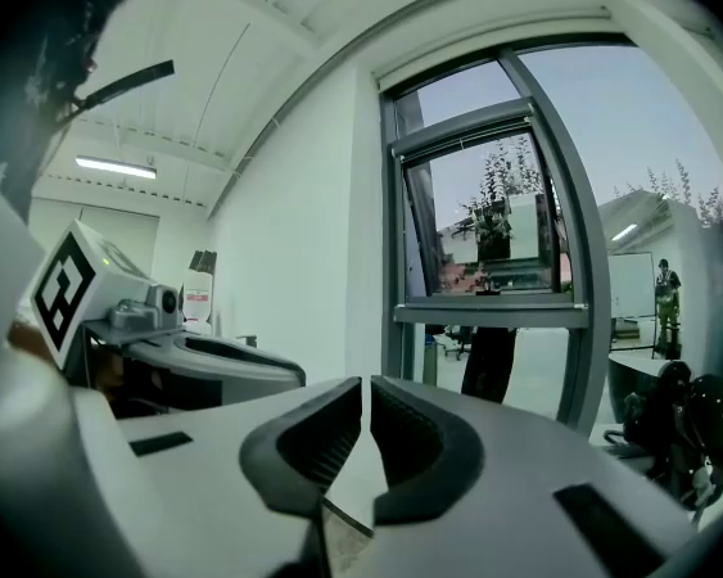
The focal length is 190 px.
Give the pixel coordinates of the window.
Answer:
[497,307]

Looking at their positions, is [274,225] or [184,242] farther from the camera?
[184,242]

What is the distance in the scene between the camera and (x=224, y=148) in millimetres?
1723

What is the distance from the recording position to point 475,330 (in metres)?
0.740

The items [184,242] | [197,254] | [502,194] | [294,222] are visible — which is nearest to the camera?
[502,194]

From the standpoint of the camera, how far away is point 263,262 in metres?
1.132

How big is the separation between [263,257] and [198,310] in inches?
39.67

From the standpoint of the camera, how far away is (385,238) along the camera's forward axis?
0.852 metres

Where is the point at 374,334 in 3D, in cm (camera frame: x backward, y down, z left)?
(-79.4, 19.0, -5.3)

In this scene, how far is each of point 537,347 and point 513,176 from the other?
669 millimetres

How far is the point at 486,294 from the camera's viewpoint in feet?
2.133

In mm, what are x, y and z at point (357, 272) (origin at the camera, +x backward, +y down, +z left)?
(-718, -60, 14)

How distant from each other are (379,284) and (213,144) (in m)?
2.590

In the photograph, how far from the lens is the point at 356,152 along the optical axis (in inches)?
28.38

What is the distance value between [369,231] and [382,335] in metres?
0.451

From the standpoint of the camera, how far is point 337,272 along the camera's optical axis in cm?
69.7

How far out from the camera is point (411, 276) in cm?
85.6

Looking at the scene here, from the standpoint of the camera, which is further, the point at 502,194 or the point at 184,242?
the point at 184,242
